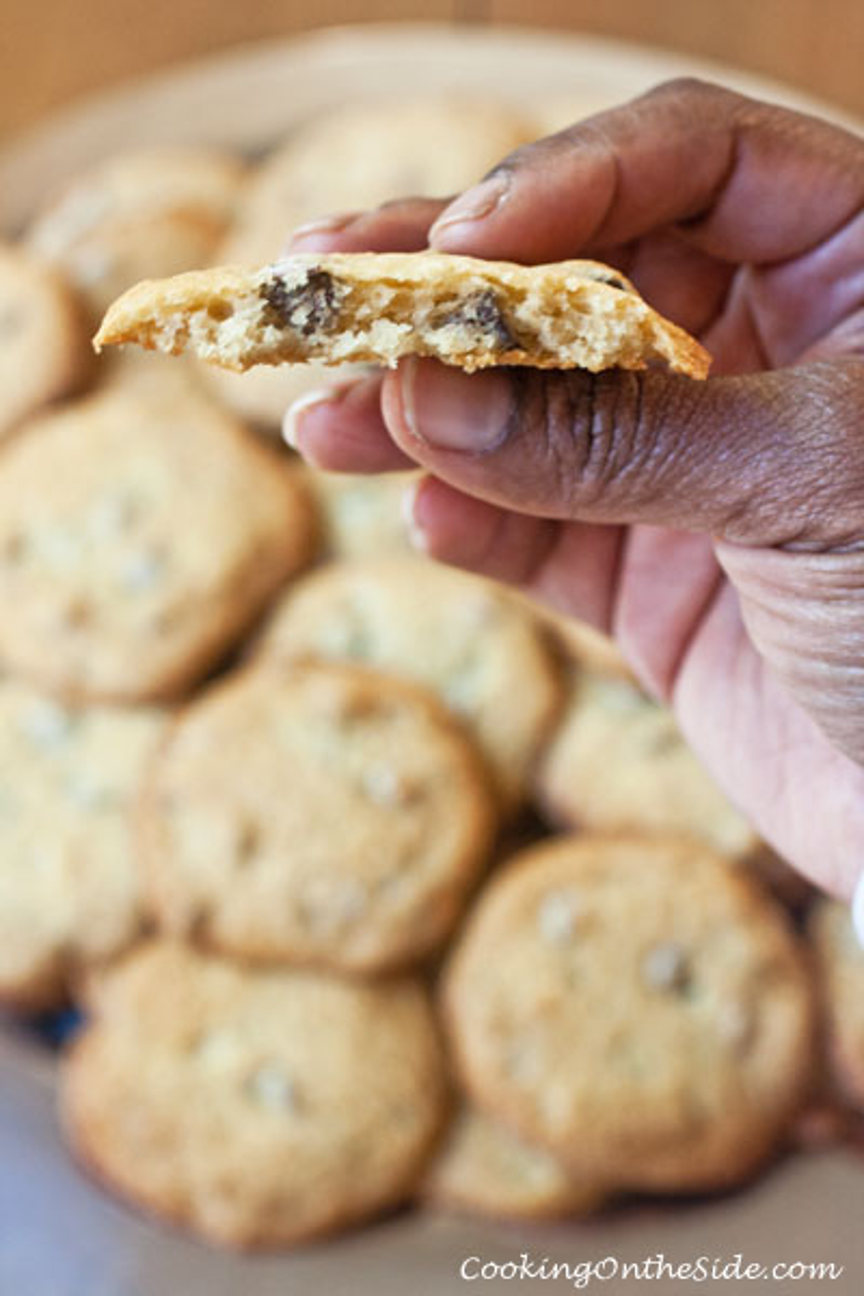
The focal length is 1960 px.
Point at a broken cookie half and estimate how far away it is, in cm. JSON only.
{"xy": [402, 314], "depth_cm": 24.6}
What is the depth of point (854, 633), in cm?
27.0
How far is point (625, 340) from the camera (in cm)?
23.8
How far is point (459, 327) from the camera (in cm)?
24.4
